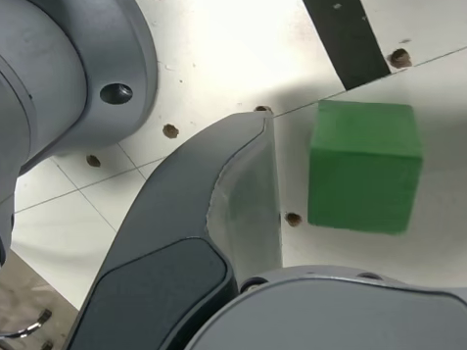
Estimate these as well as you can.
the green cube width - 4.0 cm
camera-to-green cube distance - 13.8 cm
